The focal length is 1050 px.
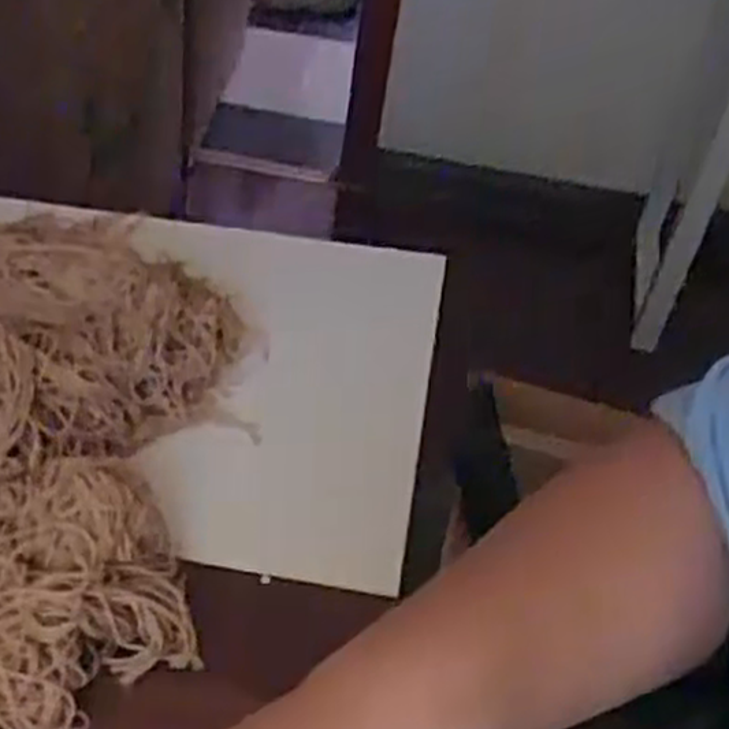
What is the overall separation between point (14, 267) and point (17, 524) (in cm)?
17.7

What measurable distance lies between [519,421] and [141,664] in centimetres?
35.4

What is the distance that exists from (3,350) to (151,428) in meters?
0.112

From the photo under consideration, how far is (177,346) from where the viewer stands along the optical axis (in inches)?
26.07

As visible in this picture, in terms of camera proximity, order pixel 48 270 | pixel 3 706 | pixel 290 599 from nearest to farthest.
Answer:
pixel 3 706
pixel 290 599
pixel 48 270

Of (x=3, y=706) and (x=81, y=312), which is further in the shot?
(x=81, y=312)

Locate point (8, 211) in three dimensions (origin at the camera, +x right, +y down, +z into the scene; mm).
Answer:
(-292, -126, 847)

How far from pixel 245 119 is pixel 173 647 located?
193.8cm

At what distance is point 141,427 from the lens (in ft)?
2.070

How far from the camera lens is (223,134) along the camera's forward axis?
2354 millimetres

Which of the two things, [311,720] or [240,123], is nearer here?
[311,720]

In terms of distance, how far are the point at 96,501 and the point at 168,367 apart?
0.157 m

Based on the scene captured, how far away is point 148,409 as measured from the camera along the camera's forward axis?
634 mm

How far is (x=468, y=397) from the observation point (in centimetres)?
74.8

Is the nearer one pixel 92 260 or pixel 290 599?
pixel 290 599

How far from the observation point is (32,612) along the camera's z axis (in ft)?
1.543

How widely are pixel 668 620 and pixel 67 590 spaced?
268 mm

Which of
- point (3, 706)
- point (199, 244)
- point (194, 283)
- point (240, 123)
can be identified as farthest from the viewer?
point (240, 123)

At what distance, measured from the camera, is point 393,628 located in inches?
12.76

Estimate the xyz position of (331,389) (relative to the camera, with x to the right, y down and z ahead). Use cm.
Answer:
(-2.3, 1.7, 72.7)

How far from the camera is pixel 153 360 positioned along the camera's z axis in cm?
64.6

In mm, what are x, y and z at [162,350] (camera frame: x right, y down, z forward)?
(-128, -9, 653)

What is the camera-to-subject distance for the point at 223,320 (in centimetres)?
70.3
